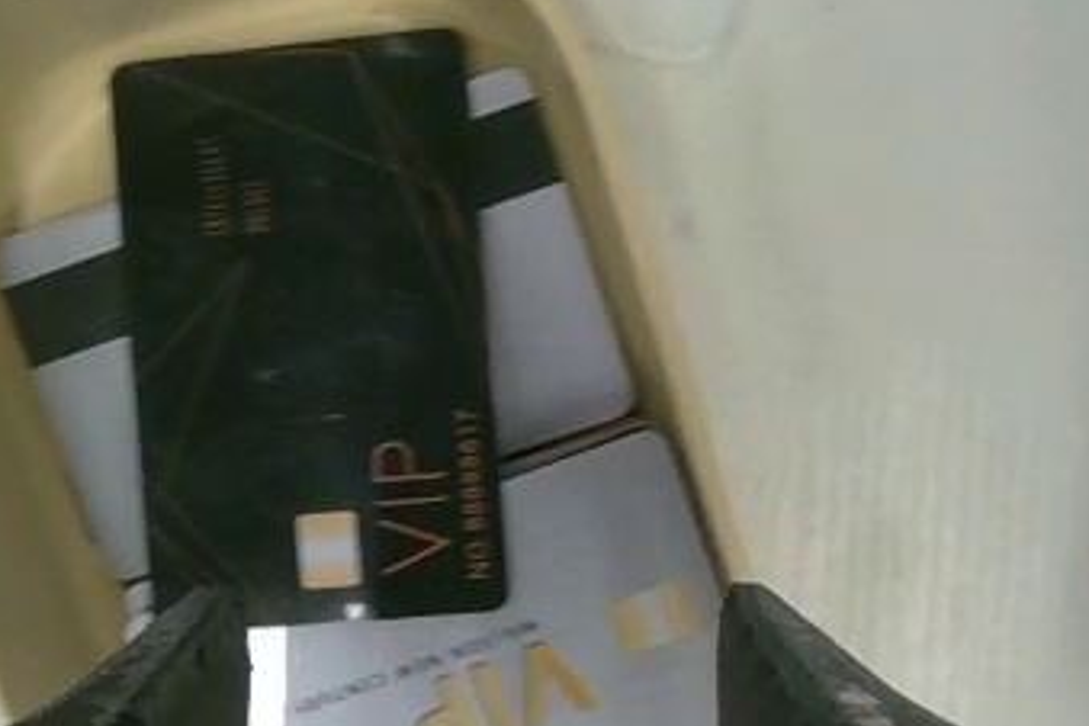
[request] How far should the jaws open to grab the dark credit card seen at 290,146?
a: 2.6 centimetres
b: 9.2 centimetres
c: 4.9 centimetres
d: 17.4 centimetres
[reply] c
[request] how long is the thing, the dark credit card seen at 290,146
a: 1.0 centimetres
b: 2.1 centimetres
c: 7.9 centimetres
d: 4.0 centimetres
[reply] c
